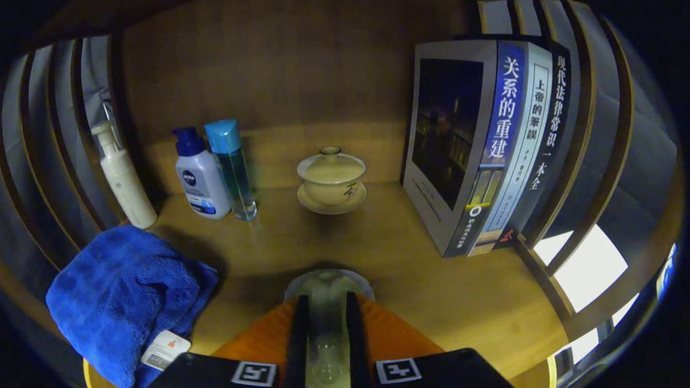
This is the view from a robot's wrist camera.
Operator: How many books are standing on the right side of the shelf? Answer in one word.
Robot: Three
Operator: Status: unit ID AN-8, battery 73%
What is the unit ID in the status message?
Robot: The unit ID is AN-8.
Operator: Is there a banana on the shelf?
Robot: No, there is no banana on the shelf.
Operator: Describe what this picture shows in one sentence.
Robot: A gripper reaches toward a wooden shelf holding a blue towel, several toiletry bottles, a lidded tea cup on a saucer and some upright books with Chinese titles.
Operator: Camera-to-saucer at (x=331, y=210) range in cm? Just the number.
Robot: 30.6
Operator: Which is nearest the camera out of the wooden back panel at (x=291, y=49) and the folded blue towel at (x=129, y=297)?
Robot: folded blue towel
